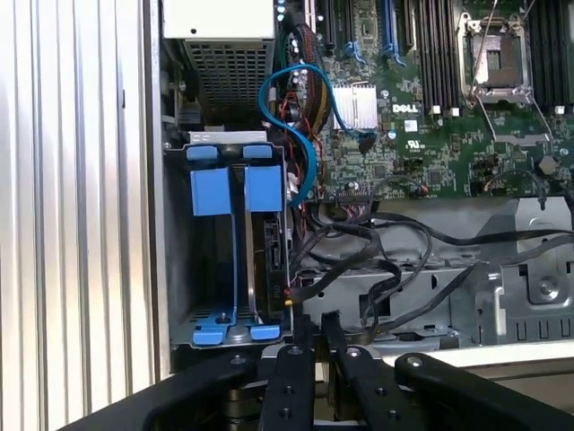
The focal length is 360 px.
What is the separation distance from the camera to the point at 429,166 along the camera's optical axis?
363 mm

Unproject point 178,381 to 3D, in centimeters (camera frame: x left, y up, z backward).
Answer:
(2.8, -4.1, -9.0)

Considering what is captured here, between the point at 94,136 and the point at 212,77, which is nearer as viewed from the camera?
the point at 212,77

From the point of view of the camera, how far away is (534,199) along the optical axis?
0.286 m

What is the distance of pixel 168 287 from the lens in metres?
0.198

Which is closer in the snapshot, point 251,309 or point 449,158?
point 251,309

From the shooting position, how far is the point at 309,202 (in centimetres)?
34.8

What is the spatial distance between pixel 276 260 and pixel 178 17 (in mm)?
148

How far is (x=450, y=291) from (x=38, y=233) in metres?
0.366

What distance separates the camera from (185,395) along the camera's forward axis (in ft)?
0.277

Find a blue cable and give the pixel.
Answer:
(302,139)

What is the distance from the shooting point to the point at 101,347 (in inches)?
13.18

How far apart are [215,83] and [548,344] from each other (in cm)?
27.5

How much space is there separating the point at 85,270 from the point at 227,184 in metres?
0.217

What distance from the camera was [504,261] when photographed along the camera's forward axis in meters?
0.245

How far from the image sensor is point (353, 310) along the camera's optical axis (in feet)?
0.876

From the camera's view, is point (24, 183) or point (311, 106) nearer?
point (311, 106)

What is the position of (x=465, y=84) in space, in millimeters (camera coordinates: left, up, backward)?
(-187, 141, -368)
